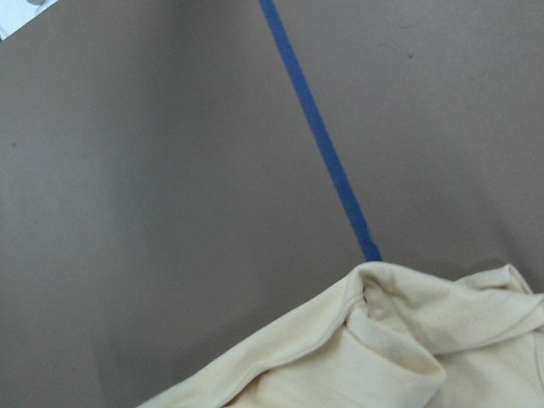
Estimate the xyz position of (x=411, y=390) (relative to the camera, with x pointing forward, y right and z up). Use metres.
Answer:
(0.225, 0.080, -0.108)

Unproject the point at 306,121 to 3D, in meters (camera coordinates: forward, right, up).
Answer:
(0.279, 0.024, 0.058)

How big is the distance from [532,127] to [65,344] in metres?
0.377

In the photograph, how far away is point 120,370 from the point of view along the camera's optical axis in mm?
307

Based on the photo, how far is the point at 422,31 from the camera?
259 mm

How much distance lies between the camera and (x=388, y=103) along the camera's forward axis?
26.1 cm

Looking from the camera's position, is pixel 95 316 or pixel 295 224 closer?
pixel 295 224

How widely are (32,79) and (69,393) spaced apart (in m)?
0.287

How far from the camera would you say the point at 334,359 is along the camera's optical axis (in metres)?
0.240

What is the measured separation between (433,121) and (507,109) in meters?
0.041

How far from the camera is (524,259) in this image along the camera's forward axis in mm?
224

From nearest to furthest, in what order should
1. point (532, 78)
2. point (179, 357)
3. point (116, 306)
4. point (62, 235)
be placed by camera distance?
point (532, 78) → point (179, 357) → point (116, 306) → point (62, 235)

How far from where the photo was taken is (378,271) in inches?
9.40

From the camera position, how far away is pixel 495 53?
24.2 centimetres

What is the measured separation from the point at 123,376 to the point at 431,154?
279mm

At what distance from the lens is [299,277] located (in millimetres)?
267

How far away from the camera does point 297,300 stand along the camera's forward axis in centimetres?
26.6

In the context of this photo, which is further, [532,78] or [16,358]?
[16,358]

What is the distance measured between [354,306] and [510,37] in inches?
7.53

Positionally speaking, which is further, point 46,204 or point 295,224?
point 46,204

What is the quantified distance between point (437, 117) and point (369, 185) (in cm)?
6.0

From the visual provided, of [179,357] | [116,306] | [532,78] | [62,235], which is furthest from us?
[62,235]

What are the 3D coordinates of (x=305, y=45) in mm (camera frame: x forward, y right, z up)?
(285, 24, 114)
